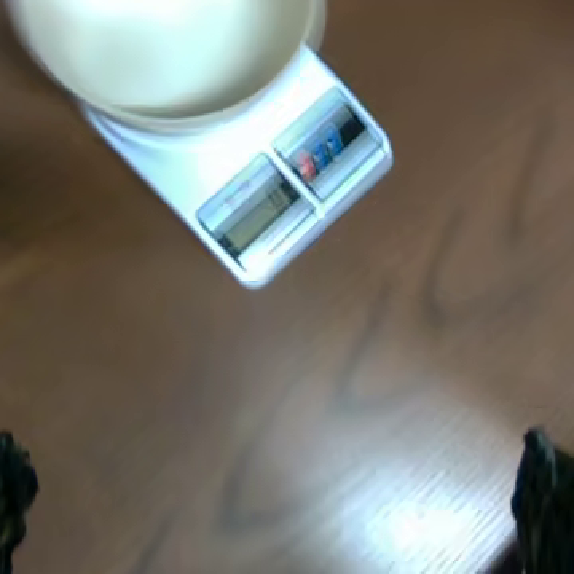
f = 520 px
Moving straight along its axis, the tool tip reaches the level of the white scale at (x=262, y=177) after 28.8 centimetres.
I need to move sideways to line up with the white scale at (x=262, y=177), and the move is 1.0 centimetres to the left.
